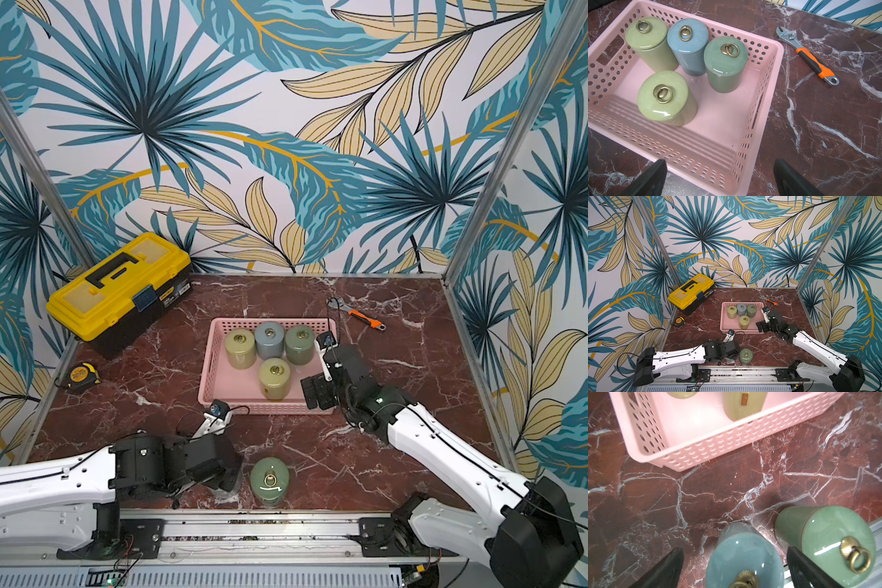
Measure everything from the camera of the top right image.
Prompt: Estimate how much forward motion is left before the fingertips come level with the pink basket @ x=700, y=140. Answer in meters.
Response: approximately 0.116 m

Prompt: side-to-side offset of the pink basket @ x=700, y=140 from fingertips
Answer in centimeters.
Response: left 4.1 cm

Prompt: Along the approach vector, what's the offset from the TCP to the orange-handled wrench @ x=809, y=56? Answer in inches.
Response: approximately 9.7 in

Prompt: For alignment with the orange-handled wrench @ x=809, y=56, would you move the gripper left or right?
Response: right

